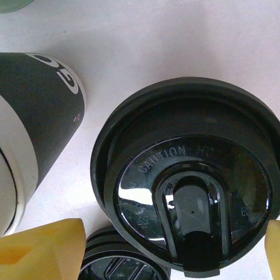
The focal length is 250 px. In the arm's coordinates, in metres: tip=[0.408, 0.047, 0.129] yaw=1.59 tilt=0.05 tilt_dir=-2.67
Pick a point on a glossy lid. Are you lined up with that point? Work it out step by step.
Glossy lid: pixel (192, 174)
Spot straight below the gripper: (176, 220)
Gap right in the picture ≈ 0.006 m
Gap up in the picture ≈ 0.022 m
Picture right, in the arm's axes = (cos(yaw), sin(yaw)) = (cos(1.59), sin(1.59)) = (-0.019, 1.000)
Picture up, in the arm's axes = (-sin(yaw), cos(yaw)) = (-1.000, -0.019)
Move = gap right · picture right + gap up · picture up = 0.006 · (-0.019, 1.000) + 0.022 · (-1.000, -0.019) = (-0.022, 0.006) m
Goal = tip + move = (0.408, 0.047) + (-0.022, 0.006) = (0.386, 0.053) m
Distance to move = √((-0.022)² + 0.006²) = 0.023 m
Lined up (within 0.02 m)? 0.023 ≥ 0.02, so no
